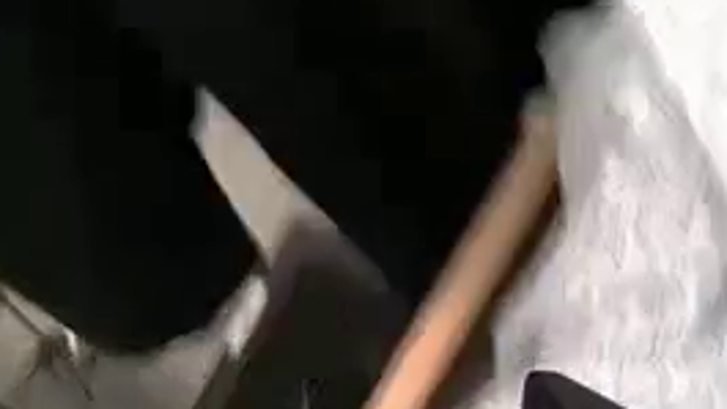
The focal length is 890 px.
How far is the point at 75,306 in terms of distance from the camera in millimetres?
301

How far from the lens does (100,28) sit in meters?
0.264

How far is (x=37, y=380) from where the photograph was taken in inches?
48.03

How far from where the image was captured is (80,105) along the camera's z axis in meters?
0.264

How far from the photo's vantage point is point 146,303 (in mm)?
318

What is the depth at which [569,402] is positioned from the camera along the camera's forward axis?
0.309 feet

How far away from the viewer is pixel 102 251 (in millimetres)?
294

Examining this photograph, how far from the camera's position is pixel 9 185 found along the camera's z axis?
0.853 ft
